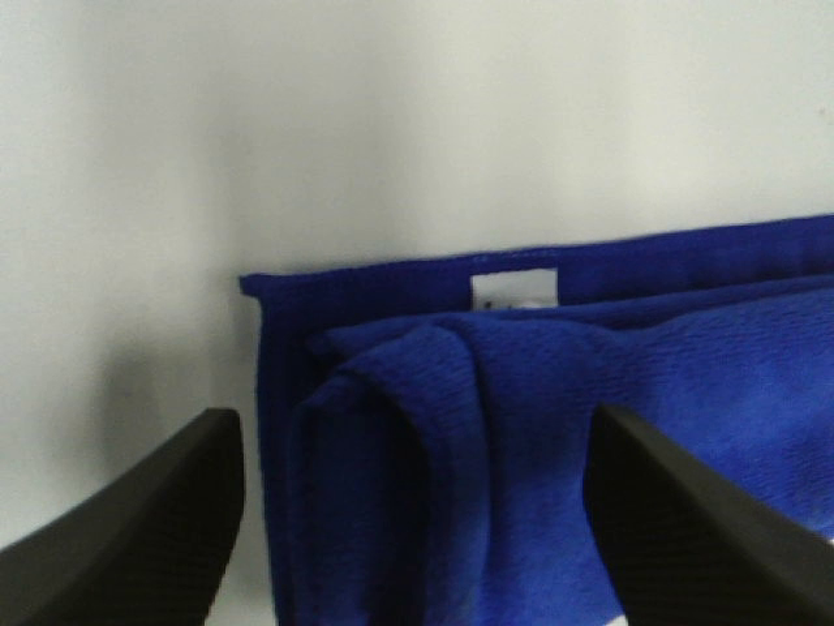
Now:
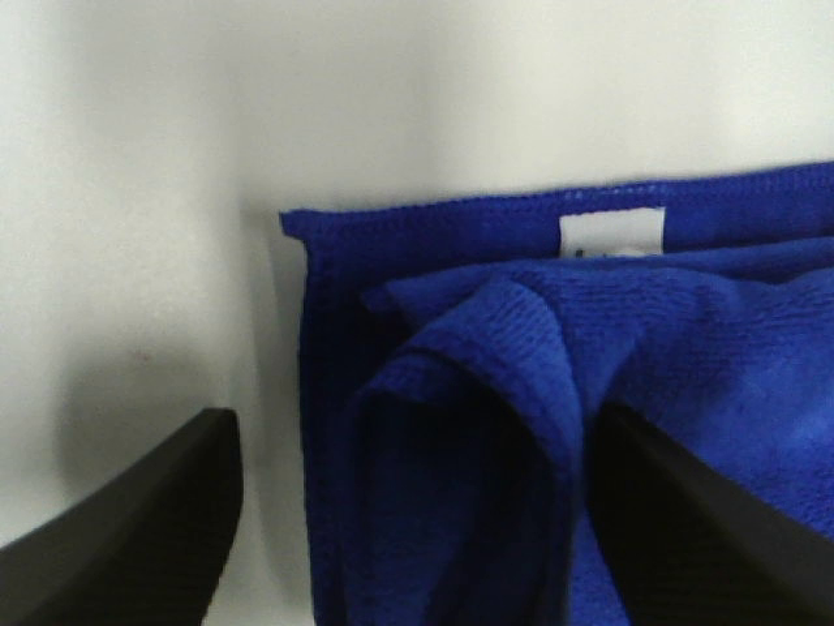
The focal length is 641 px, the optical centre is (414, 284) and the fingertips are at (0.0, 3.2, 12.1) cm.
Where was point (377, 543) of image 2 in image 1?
[318, 545]
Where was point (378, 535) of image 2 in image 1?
[322, 534]
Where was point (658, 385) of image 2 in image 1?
[547, 411]
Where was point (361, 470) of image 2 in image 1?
[306, 484]
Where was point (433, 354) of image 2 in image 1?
[360, 382]
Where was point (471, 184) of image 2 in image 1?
[399, 250]
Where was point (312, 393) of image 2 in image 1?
[267, 424]
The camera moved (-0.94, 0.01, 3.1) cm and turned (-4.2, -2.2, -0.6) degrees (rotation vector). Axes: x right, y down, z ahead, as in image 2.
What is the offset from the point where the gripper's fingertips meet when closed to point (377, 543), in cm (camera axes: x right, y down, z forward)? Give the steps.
Match in image 1: (318, 545)
Lens distortion: small
Without the rotation = (318, 545) rotated by (4.2, 2.2, 0.6) degrees = (343, 490)
Disparity in y = 490 − 543 = -53 px
Pixels from centre = 490 − 284 = 206 px
Depth = (focal length × move down − pixels from centre × move ahead) ÷ disparity = (641 × 0.01 − 206 × 3.1) ÷ (-53) = (6.41 − 638.6) ÷ (-53) = -632.19 ÷ (-53) = 11.9 cm
Right of the camera = (x − centre x) × depth ÷ focal length = (377 − 414) × 11.9 ÷ 641 = -0.7 cm
Down from the camera = (y − centre y) × depth ÷ focal length = (543 − 284) × 11.9 ÷ 641 = 4.8 cm
From the fingertips = (right, down, depth) − fingertips = (-0.7, 4.8, 11.9) − (0.0, 3.2, 12.1) = (-0.7, 1.6, -0.2) cm
Between the fingers? maybe
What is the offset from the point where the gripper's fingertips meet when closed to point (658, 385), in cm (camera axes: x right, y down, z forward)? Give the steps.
Match in image 1: (547, 411)
Lens distortion: small
Without the rotation = (547, 411) rotated by (4.2, 2.2, 0.6) degrees = (570, 365)
Disparity in x = 570 − 658 = -88 px
Pixels from centre = 570 − 414 = 156 px
Depth = (focal length × move right − pixels from centre × move ahead) ÷ disparity = (641 × (-0.94) − 156 × 3.1) ÷ (-88) = (-602.54 − 483.6) ÷ (-88) = -1086.14 ÷ (-88) = 12.3 cm
Right of the camera = (x − centre x) × depth ÷ focal length = (658 − 414) × 12.3 ÷ 641 = 4.7 cm
Down from the camera = (y − centre y) × depth ÷ focal length = (385 − 284) × 12.3 ÷ 641 = 1.9 cm
From the fingertips = (right, down, depth) − fingertips = (4.7, 1.9, 12.3) − (0.0, 3.2, 12.1) = (4.7, -1.3, 0.2) cm
Between the fingers? maybe
